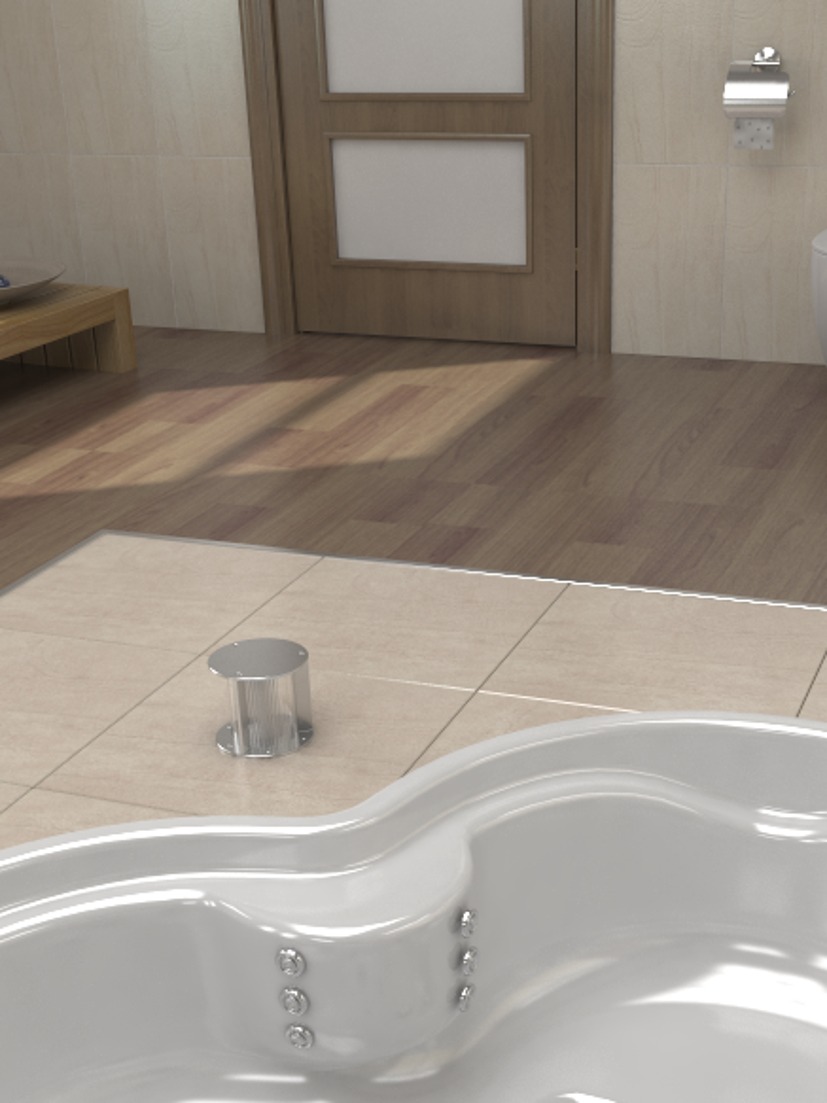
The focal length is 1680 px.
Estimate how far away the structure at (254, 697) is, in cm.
252.8
